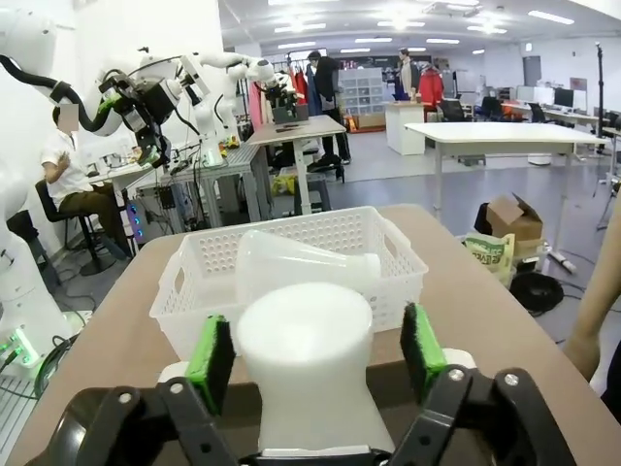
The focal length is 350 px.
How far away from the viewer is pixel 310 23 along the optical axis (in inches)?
208.98

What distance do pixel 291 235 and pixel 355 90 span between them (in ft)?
20.718

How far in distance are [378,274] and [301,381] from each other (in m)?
0.294

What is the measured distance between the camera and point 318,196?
2.958 metres

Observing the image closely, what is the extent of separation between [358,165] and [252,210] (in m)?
2.725

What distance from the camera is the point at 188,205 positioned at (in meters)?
2.634

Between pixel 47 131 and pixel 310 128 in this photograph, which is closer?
pixel 310 128

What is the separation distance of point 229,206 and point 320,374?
2.788 metres

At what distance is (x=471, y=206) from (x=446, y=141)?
1895mm

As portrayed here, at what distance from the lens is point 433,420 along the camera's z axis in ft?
0.260

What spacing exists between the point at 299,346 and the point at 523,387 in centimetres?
7.5

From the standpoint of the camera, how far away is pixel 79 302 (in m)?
2.186

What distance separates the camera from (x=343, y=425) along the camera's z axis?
12.5 cm

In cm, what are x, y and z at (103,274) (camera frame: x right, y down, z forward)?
(-173.5, 27.0, 257.3)

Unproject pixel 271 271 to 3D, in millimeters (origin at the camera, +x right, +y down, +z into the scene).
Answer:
(-45, 33, 386)

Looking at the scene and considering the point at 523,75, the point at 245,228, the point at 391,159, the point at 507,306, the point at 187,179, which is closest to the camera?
the point at 507,306

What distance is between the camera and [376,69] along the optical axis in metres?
5.924

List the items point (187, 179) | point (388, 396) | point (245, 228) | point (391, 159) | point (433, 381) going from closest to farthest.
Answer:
point (433, 381), point (388, 396), point (245, 228), point (187, 179), point (391, 159)

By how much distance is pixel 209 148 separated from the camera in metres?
2.046

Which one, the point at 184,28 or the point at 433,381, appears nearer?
the point at 433,381

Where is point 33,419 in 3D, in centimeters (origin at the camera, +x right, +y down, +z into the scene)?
(-31.6, 20.2, 27.0)

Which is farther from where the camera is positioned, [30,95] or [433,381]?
[30,95]

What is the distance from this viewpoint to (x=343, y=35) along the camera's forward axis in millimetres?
5623
